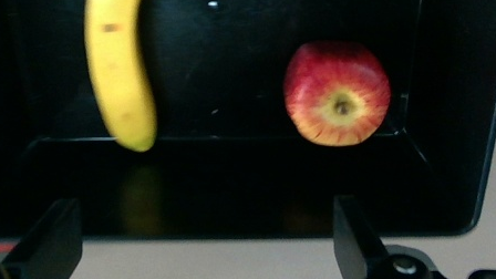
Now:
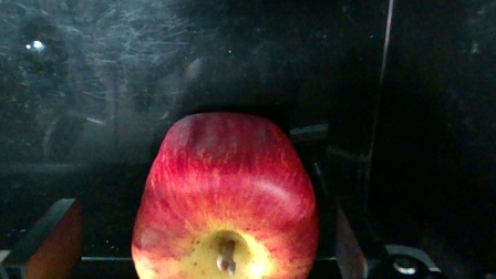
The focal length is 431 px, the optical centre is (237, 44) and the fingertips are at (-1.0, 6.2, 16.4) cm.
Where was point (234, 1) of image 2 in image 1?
out of view
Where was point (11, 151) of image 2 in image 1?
[196, 69]
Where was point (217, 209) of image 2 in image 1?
[341, 79]
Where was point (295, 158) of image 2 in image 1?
[376, 58]
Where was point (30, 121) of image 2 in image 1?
[208, 50]
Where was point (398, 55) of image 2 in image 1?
[428, 0]
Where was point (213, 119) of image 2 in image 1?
[324, 41]
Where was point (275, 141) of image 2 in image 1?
[363, 50]
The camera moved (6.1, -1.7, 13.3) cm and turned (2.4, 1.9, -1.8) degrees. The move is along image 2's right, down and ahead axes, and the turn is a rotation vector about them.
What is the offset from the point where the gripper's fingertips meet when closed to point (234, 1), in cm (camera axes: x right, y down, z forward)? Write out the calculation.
Match in image 1: out of view, so can't triangulate
Depth by eye ≈ 17.9 cm
Right of the camera = (x - centre x) * depth / focal length = (234 - 237) * 17.9 / 431 = -0.1 cm
Down from the camera = (y - centre y) * depth / focal length = (1 - 44) * 17.9 / 431 = -1.8 cm
From the fingertips = (right, down, depth) - fingertips = (-0.1, -1.8, 17.9) - (-1.0, 6.2, 16.4) = (0.9, -8.0, 1.5) cm
If I closed now, would that point be between the fingertips? no
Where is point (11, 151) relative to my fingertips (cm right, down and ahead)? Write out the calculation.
Match in image 1: (196, 69)
Lens distortion: small
With the camera's turn undone = (196, 69) rotated by (-2.4, -1.9, 1.8) degrees = (180, 86)
Shift in x = 180 - 11 = 169 px
Pixels from centre = 180 - 237 = -57 px
Depth = (focal length * move right - pixels from centre * move ahead) / shift = (431 * 6.1 - (-57) * 13.3) / 169 = (2629.1 - (-758.1)) / 169 = 3387.2 / 169 = 20.0 cm
Right of the camera = (x - centre x) * depth / focal length = (11 - 237) * 20.0 / 431 = -10.5 cm
Down from the camera = (y - centre y) * depth / focal length = (151 - 44) * 20.0 / 431 = 5.0 cm
From the fingertips = (right, down, depth) - fingertips = (-10.5, 5.0, 20.0) - (-1.0, 6.2, 16.4) = (-9.5, -1.2, 3.6) cm
If I closed now, would that point be between the fingertips? no
